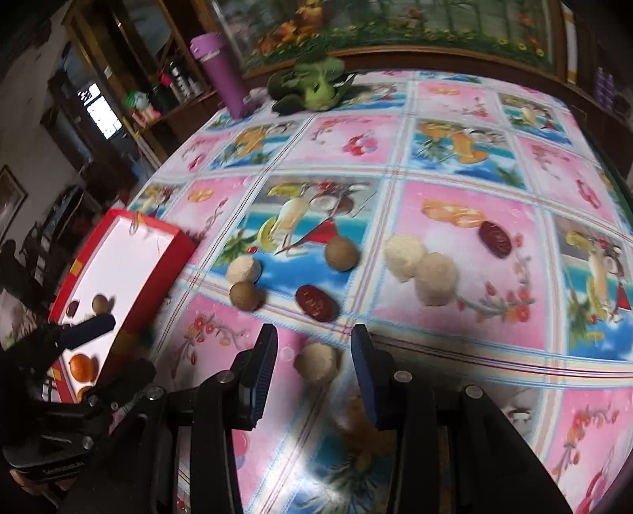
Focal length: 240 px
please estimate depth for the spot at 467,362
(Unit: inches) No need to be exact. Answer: 4 inches, roughly.
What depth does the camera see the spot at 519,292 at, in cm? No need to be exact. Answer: 12 centimetres, roughly.
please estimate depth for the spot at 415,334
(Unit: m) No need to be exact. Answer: The camera is 0.13 metres from the spot at 415,334.
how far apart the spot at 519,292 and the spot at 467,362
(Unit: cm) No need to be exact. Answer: About 6 centimetres.
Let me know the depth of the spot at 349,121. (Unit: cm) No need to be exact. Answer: 28 centimetres.
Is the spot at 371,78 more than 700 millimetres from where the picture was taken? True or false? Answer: False.
